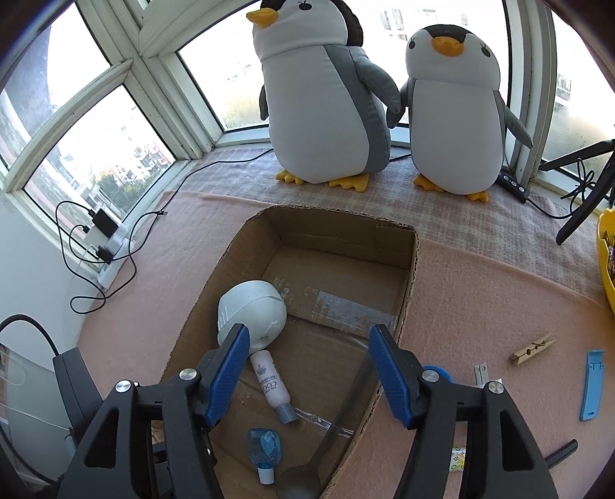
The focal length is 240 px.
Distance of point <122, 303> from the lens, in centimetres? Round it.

about 35 centimetres

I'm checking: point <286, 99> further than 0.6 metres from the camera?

no

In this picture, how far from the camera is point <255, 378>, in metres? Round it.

about 0.21 metres

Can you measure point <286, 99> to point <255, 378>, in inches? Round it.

about 12 inches

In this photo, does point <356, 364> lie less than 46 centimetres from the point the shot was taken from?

yes

